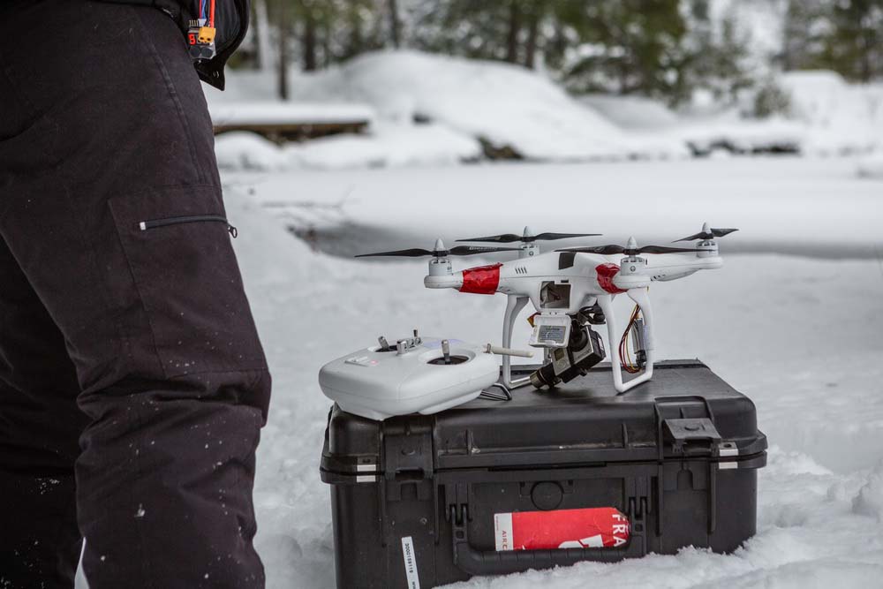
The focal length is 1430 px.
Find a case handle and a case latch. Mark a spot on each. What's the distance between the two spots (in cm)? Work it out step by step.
Case handle: pixel (531, 556), depth ≈ 160.8 cm
Case latch: pixel (691, 435), depth ≈ 156.3 cm
Difference in the image plane ≈ 22.3 cm
Depth difference = 160.8 - 156.3 = 4.5 cm
Distance = √(difference in the image plane² + depth difference²) = √(22.3² + 4.5²) = 22.7 cm
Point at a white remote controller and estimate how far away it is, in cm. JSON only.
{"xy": [409, 376], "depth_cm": 153.9}
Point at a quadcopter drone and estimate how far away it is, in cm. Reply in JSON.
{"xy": [571, 298], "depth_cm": 166.6}
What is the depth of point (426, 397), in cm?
153.7
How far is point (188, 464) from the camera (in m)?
1.271
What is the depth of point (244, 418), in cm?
130.4
